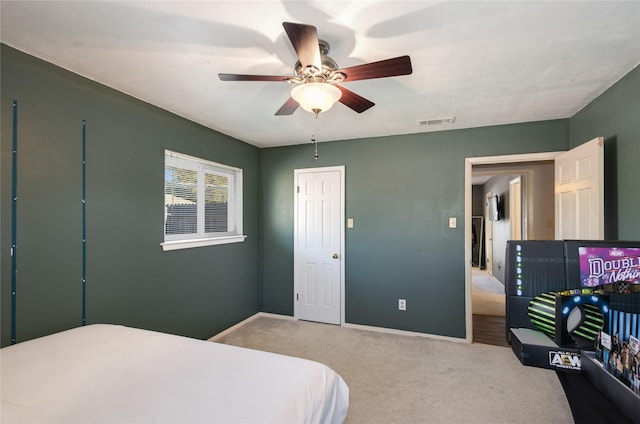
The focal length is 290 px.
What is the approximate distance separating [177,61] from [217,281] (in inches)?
90.3

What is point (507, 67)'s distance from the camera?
6.20 ft

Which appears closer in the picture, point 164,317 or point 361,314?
point 164,317

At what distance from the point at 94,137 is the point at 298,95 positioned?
63.8 inches

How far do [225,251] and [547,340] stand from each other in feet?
10.3

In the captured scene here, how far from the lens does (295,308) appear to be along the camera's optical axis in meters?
3.88

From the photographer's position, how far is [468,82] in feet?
6.89

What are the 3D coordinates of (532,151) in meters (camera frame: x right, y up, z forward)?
(2.21, 0.63, 2.97)

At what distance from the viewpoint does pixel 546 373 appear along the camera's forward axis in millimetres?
2443

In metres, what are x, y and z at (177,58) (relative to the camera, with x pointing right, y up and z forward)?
(-0.89, 0.96, 1.79)

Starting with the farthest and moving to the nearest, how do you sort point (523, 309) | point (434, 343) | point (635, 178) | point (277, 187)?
point (277, 187) → point (434, 343) → point (635, 178) → point (523, 309)

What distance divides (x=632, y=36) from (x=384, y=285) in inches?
111

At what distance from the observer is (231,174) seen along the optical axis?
12.0 ft

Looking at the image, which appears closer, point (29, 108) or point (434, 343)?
point (29, 108)

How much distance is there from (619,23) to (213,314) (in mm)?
3860

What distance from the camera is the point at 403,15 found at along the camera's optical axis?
4.61 ft

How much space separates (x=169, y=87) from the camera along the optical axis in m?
2.20

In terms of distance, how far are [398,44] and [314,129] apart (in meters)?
1.68

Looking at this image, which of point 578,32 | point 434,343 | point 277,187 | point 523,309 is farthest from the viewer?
point 277,187

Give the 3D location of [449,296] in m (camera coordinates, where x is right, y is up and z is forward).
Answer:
(1.46, -0.95, 3.23)

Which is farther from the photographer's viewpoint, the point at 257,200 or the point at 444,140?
the point at 257,200

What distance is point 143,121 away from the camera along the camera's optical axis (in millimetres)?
2461

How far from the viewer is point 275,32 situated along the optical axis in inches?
60.5
